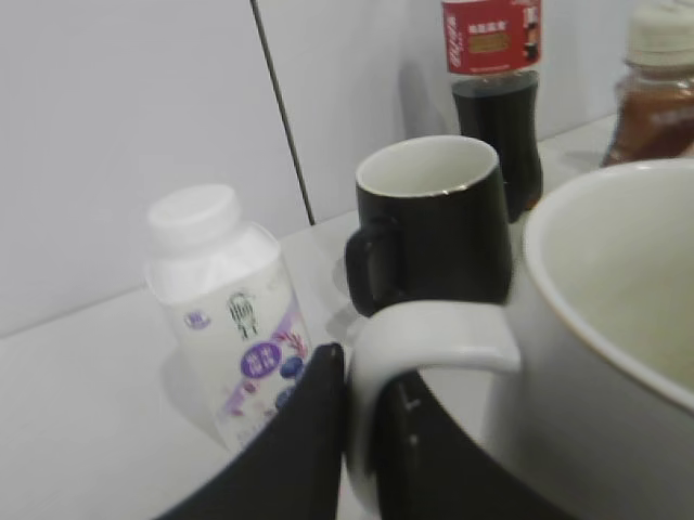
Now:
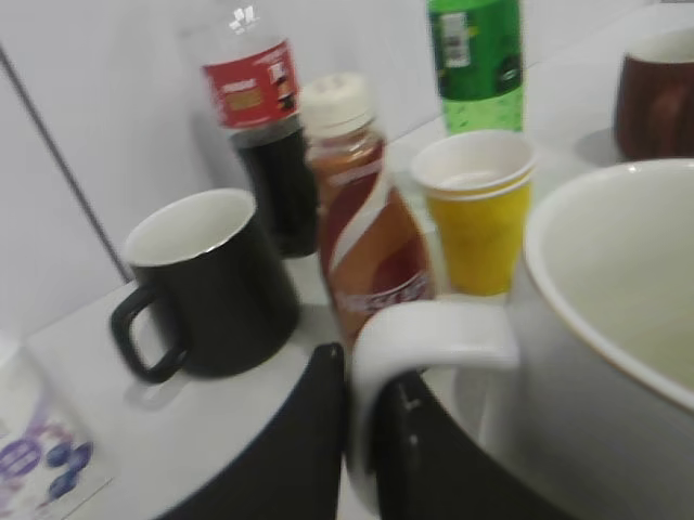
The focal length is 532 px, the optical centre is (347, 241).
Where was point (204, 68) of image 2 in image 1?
[449, 7]
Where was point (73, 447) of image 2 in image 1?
[303, 363]
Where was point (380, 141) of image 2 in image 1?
out of view
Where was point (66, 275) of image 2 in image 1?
[261, 208]
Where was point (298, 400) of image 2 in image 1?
on the gripper
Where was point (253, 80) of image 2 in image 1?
[502, 23]
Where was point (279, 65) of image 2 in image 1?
[534, 9]
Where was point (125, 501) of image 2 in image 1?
hidden
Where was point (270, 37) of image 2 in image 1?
out of view
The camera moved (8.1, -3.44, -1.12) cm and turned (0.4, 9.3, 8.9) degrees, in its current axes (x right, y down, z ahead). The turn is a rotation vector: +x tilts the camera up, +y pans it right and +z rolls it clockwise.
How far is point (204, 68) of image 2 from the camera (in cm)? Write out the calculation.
Same point in image 1: (449, 7)
Lens distortion: small
Without the rotation = (449, 7) rotated by (-0.4, -9.3, -8.9) degrees = (325, 8)
Shift in x = 325 − 204 = 121 px
Pixels from centre = 325 − 347 = -22 px
Depth = (focal length × move right − pixels from centre × move ahead) ÷ shift = (532 × 8.1 − (-22) × (-1.12)) ÷ 121 = (4309.2 − 24.64) ÷ 121 = 4284.56 ÷ 121 = 35.4 cm
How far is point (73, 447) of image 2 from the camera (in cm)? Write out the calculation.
Same point in image 1: (303, 363)
Lens distortion: small
Without the rotation = (303, 363) rotated by (-0.4, -9.3, -8.9) degrees = (235, 382)
Shift in x = 235 − 73 = 162 px
Pixels from centre = 235 − 347 = -112 px
Depth = (focal length × move right − pixels from centre × move ahead) ÷ shift = (532 × 8.1 − (-112) × (-1.12)) ÷ 162 = (4309.2 − 125.44) ÷ 162 = 4183.76 ÷ 162 = 25.8 cm
